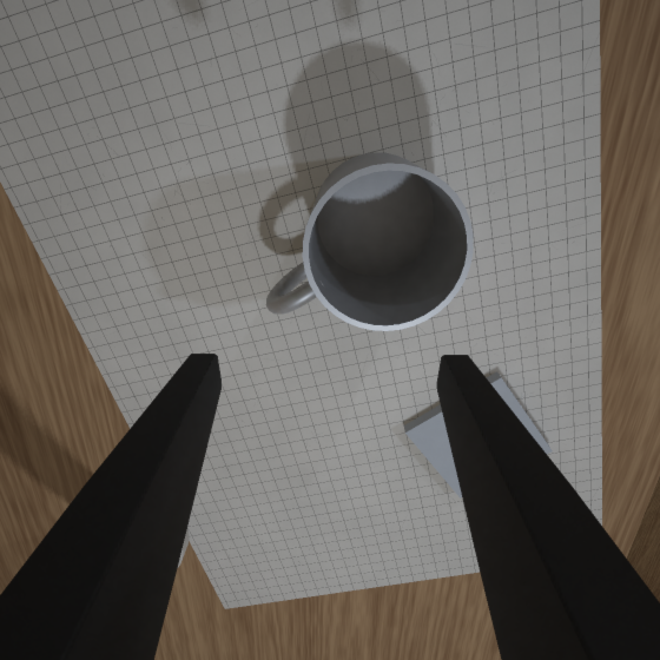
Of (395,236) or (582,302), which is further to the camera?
(582,302)

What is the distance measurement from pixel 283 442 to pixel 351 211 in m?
0.20

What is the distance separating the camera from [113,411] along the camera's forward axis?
364mm

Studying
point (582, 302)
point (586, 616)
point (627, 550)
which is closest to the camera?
point (586, 616)

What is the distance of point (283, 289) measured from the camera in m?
0.27

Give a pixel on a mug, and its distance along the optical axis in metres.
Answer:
(381, 245), 0.298 metres

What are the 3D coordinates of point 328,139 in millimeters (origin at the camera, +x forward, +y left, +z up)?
(276, 1, 117)

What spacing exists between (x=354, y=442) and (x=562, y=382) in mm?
168

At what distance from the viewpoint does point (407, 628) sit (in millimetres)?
469

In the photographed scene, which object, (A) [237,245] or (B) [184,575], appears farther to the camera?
(B) [184,575]

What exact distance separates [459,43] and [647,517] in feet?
4.68

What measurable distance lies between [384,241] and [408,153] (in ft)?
0.18

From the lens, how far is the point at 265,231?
30.0 centimetres

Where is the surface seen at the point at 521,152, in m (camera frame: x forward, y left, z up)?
(0.276, -0.118, 0.109)

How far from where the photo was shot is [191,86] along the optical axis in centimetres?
26.6

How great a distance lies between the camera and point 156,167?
285 millimetres

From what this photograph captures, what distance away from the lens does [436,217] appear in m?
0.28

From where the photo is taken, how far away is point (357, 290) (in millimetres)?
274
